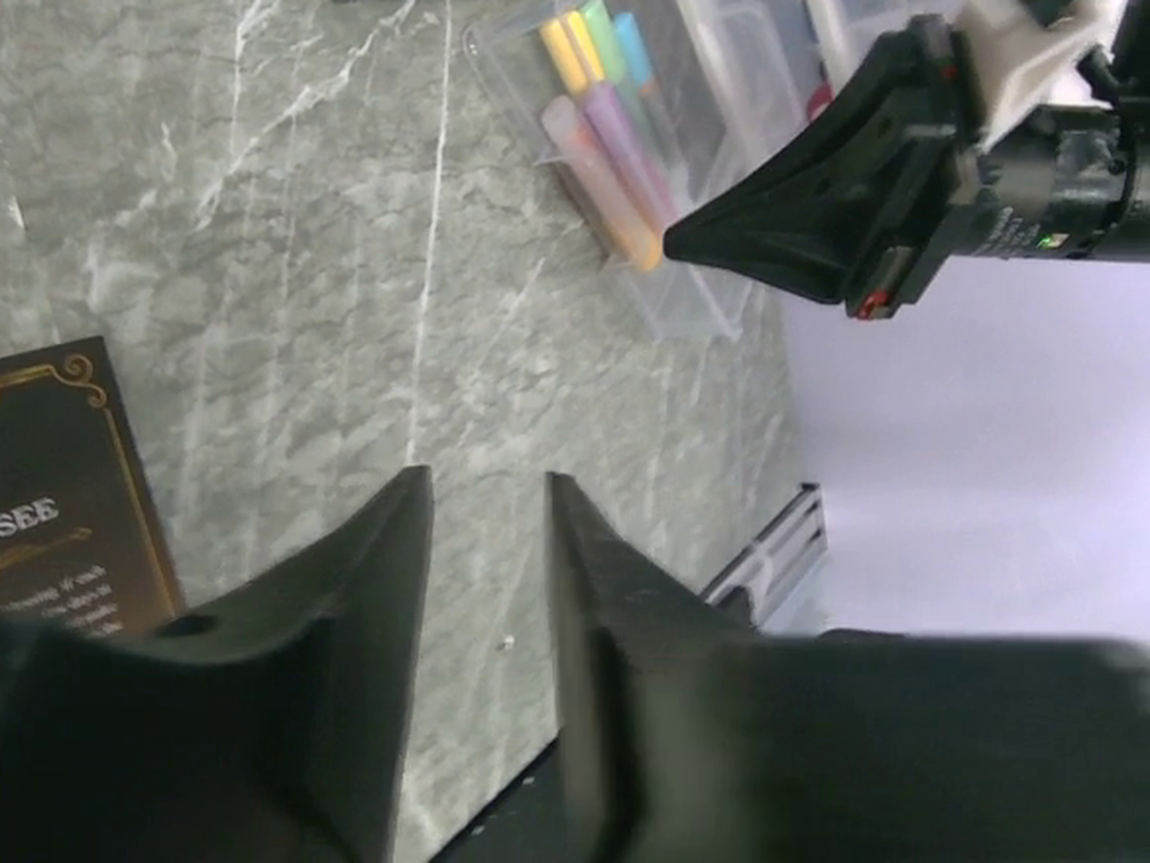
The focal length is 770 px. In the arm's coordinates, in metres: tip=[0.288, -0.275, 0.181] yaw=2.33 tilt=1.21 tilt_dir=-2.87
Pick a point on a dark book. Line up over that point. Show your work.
Dark book: pixel (24, 517)
Spot straight below the gripper: (123, 475)
Error right in the picture ≈ -0.027 m
Error up in the picture ≈ -0.013 m
Picture right, in the arm's axes = (cos(yaw), sin(yaw)) = (cos(2.33), sin(2.33)) = (-0.688, 0.725)
Picture up, in the arm's axes = (-sin(yaw), cos(yaw)) = (-0.725, -0.688)
Move = error right × picture right + error up × picture up = -0.027 × (-0.688, 0.725) + (-0.013) × (-0.725, -0.688) = (0.028, -0.011) m
Goal = tip + move = (0.288, -0.275) + (0.028, -0.011) = (0.316, -0.286) m
Distance to move = √(0.028² + (-0.011)²) = 0.030 m
Lined up to begin with (within 0.02 m)? 0.030 ≥ 0.02, so no
